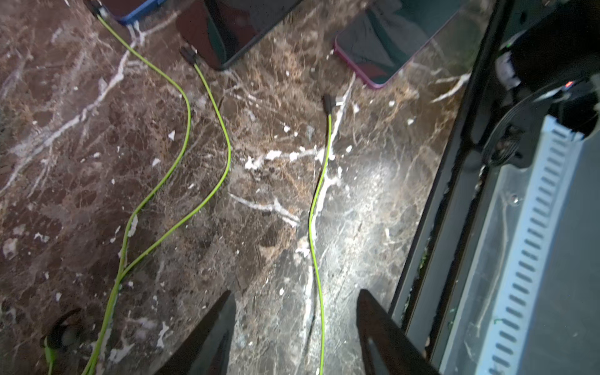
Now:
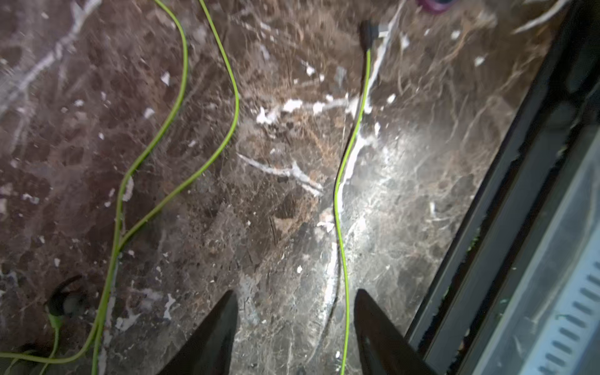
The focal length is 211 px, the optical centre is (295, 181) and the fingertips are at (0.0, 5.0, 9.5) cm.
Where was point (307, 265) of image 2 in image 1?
[288, 287]
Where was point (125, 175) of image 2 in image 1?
[131, 214]
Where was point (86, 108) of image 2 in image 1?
[102, 159]
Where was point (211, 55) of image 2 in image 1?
[209, 117]
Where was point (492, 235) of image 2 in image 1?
[436, 254]
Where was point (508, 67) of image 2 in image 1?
[431, 126]
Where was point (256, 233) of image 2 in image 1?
[243, 260]
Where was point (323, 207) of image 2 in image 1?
[300, 236]
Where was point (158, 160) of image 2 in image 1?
[161, 200]
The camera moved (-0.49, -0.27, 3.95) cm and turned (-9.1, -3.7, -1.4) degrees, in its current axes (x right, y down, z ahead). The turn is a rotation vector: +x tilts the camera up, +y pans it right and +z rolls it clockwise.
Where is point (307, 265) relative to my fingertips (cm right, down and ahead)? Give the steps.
Match in image 1: (288, 287)
Lens distortion: small, but non-square pixels can throw off triangulation
Depth ≈ 16.7 cm
Right of the camera ≈ 1.0 cm
Down from the camera ≈ 6.2 cm
Offset = (right, down, depth) - fingertips = (1.0, 6.2, 16.7) - (0.0, 5.0, 9.5) = (1.0, 1.2, 7.2) cm
Between the fingers? no
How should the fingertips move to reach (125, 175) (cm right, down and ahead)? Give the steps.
Match in image 1: (131, 214)
Lens distortion: small
Without the rotation = (131, 214) rotated by (9.1, 3.7, 1.4) degrees = (153, 176)
Parallax in x = 153 - 125 = 28 px
Pixels from centre = 153 - 295 = -142 px
Depth = (focal length * move right - pixels from centre * move ahead) / parallax = (211 * (-0.49) - (-142) * 3.95) / 28 = (-103.39 - (-560.9)) / 28 = 457.51 / 28 = 16.3 cm
Right of the camera = (x - centre x) * depth / focal length = (125 - 295) * 16.3 / 211 = -13.1 cm
Down from the camera = (y - centre y) * depth / focal length = (175 - 181) * 16.3 / 211 = -0.5 cm
Offset = (right, down, depth) - fingertips = (-13.1, -0.5, 16.3) - (0.0, 5.0, 9.5) = (-13.1, -5.5, 6.8) cm
Between the fingers? no
